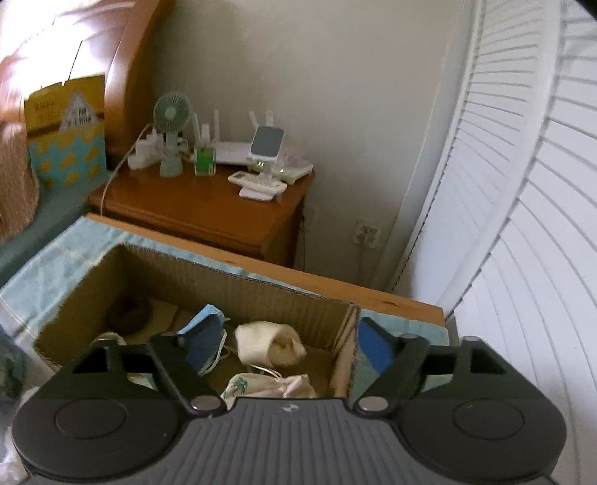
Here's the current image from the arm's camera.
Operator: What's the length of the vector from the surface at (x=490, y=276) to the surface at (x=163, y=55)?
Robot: It's about 1019 millimetres.
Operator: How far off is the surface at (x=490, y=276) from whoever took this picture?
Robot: 272 millimetres.
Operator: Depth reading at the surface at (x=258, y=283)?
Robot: About 225 millimetres.
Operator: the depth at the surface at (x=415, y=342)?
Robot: Looks like 88 millimetres.
